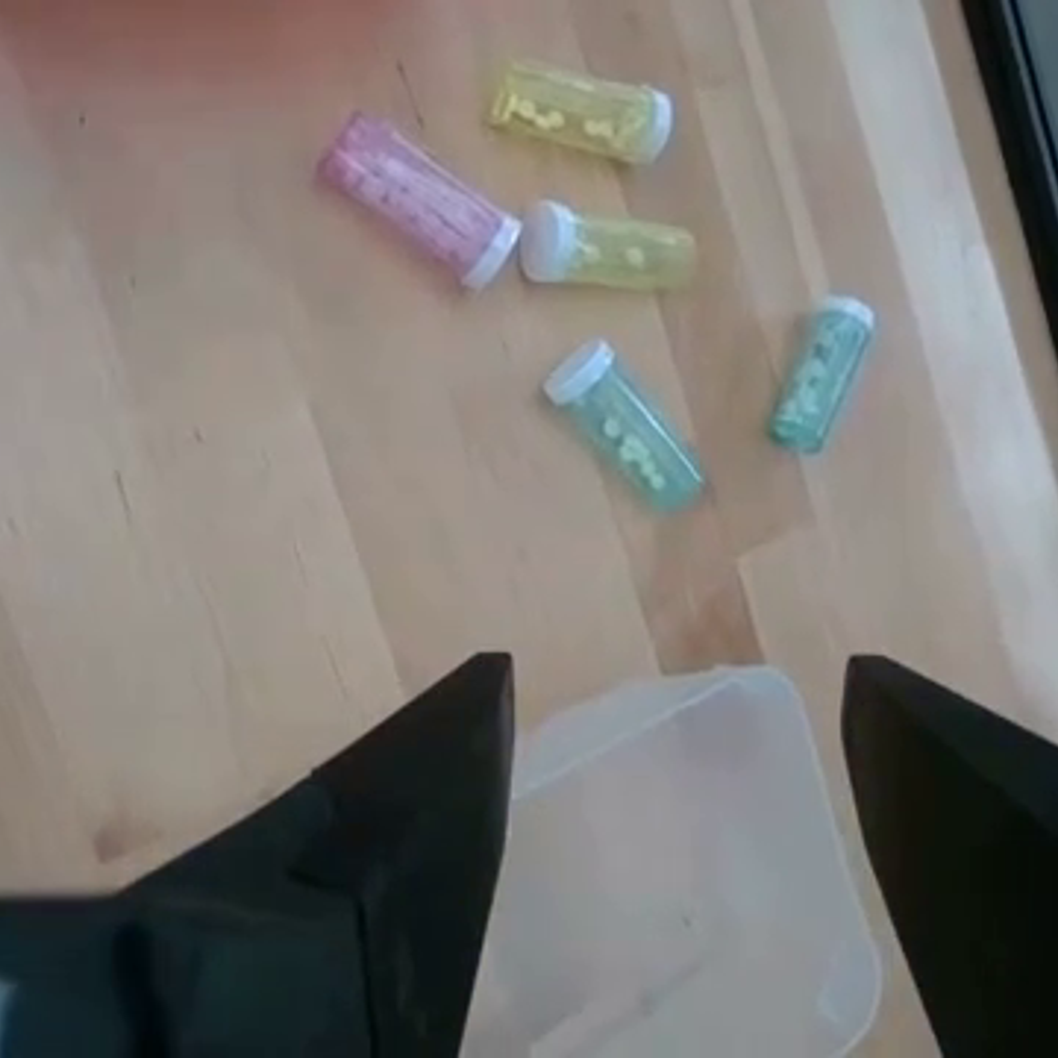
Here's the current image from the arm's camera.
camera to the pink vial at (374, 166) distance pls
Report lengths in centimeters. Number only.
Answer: 29.2
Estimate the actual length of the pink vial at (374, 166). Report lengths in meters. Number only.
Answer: 0.063
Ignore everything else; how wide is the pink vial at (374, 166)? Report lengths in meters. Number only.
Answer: 0.023
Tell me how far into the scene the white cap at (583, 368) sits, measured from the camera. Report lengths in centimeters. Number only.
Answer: 31.6
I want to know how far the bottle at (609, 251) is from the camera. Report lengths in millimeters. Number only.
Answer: 328
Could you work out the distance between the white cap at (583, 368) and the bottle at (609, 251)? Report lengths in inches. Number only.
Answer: 1.8
